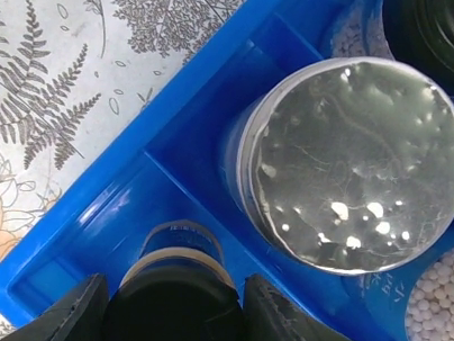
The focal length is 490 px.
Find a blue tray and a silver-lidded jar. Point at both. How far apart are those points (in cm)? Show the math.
Blue tray: pixel (101, 230), depth: about 28.1 cm
Silver-lidded jar: pixel (346, 149), depth: about 12.2 cm
Difference in the image plane: about 9.0 cm
Depth difference = 28.1 - 12.2 = 15.9 cm
Total distance = sqrt(difference in the image plane^2 + depth difference^2) = sqrt(9.0^2 + 15.9^2) = 18.3 cm
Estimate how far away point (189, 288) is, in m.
0.132
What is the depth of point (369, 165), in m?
0.123
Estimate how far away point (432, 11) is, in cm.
15.7
